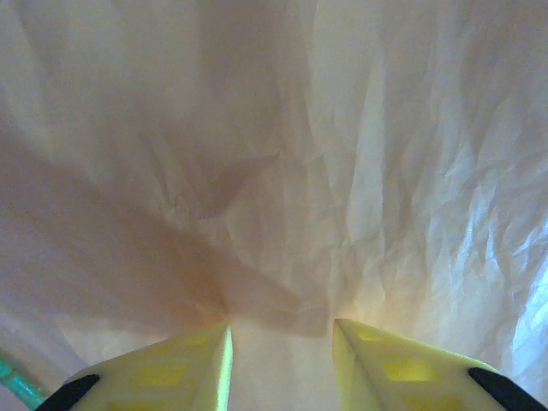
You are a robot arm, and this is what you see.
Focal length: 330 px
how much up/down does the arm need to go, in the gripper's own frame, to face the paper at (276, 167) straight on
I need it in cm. Up by 5 centimetres.
